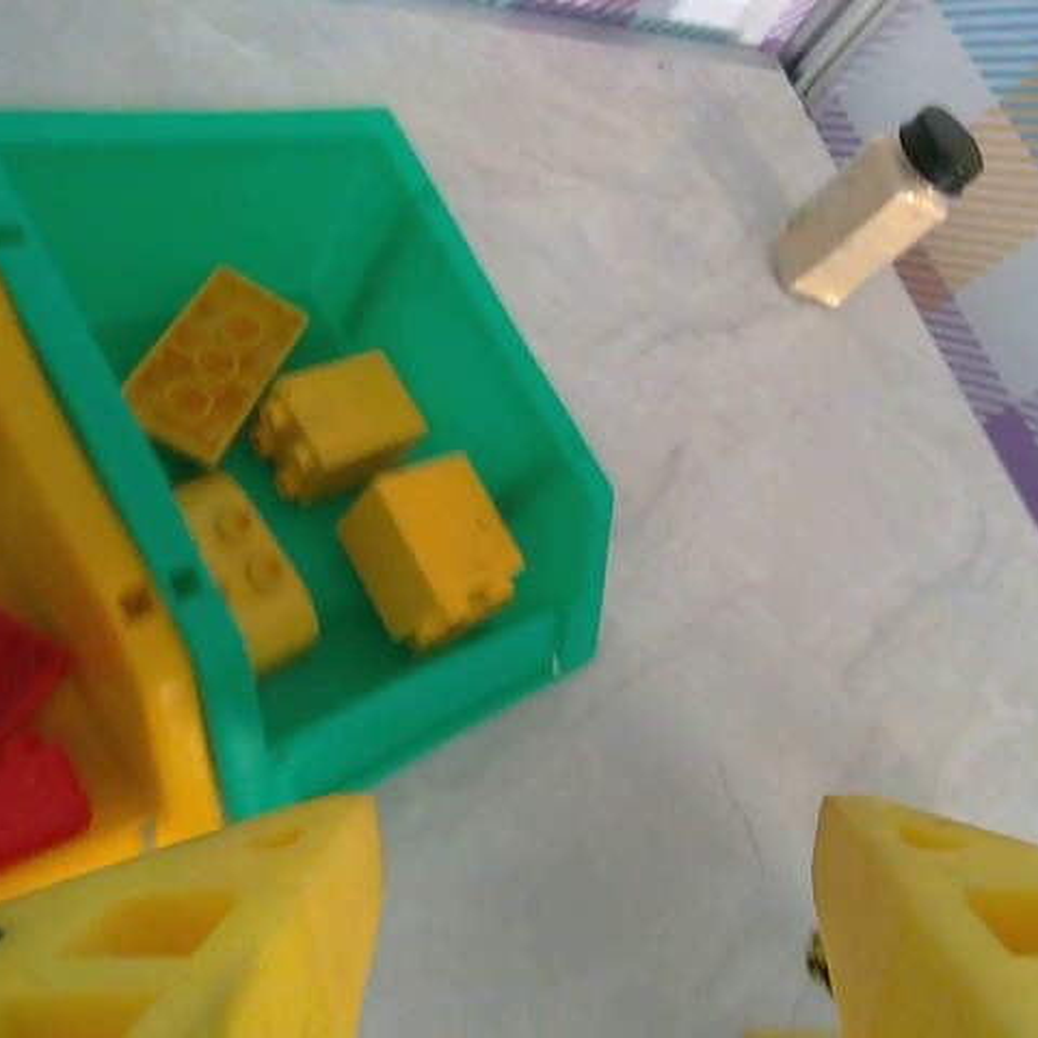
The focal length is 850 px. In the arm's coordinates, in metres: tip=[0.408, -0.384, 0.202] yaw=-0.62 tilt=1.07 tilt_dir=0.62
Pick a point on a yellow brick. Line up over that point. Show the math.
Yellow brick: pixel (338, 422)
Where the gripper would land: (260, 941)
Gap right in the picture: about -0.010 m (as if seen from straight overhead; perspective puts the point's pixel right of the landing spot)
Gap up in the picture: about 0.140 m
Picture right, in the arm's axes = (cos(yaw), sin(yaw)) = (cos(-0.62), sin(-0.62)) = (0.814, -0.581)
Picture up, in the arm's axes = (-sin(yaw), cos(yaw)) = (0.581, 0.814)
Move = gap right * picture right + gap up * picture up = -0.010 * (0.814, -0.581) + 0.140 * (0.581, 0.814) = (0.073, 0.120) m
Goal = tip + move = (0.408, -0.384) + (0.073, 0.120) = (0.481, -0.264) m
Distance to move = sqrt(0.073^2 + 0.120^2) = 0.140 m
Already lined up (within 0.02 m)? 0.140 >= 0.02, so no
